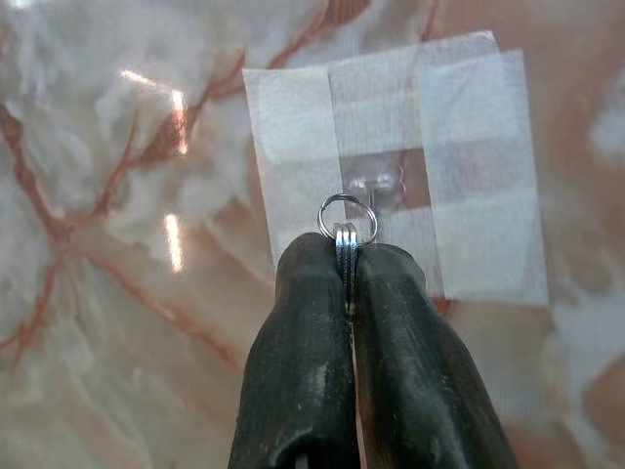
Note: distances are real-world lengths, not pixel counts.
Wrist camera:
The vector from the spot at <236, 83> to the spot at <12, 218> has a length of 16.8cm.
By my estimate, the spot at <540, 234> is 13.8cm from the camera.
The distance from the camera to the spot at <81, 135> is 20.0cm.
